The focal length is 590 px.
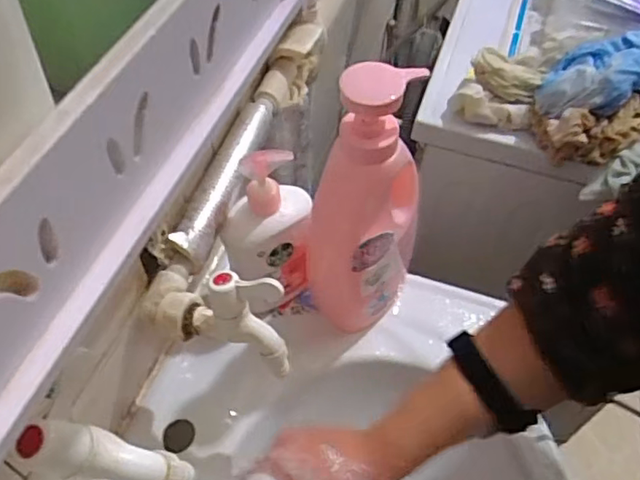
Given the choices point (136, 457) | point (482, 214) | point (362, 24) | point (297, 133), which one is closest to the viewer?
point (136, 457)

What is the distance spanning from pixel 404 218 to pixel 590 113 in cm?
27.6

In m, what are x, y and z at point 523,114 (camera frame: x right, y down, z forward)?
(0.244, -0.150, 0.700)

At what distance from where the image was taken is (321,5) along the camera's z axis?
0.682 metres

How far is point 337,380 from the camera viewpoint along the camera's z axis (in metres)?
0.590

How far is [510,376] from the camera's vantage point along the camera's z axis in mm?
464

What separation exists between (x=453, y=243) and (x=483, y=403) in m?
0.390

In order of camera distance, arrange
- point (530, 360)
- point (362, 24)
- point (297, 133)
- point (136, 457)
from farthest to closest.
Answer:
point (362, 24) → point (297, 133) → point (530, 360) → point (136, 457)

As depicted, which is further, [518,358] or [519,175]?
[519,175]

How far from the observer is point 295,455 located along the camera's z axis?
1.507ft

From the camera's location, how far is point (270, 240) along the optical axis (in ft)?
1.808

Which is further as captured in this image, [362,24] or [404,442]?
[362,24]

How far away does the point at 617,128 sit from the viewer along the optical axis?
25.42 inches

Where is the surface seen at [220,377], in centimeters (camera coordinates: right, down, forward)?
(-10.0, 13.8, 58.6)

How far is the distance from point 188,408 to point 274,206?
0.215 m

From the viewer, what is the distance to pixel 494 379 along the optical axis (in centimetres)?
47.3

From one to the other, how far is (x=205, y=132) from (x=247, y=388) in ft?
1.329

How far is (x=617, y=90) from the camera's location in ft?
2.070

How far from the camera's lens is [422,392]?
479 mm

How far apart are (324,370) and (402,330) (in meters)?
0.092

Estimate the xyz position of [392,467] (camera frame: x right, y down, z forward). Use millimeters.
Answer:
(57, 178, 458)

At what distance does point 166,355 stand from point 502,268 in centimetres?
48.9

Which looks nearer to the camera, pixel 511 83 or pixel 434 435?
pixel 434 435
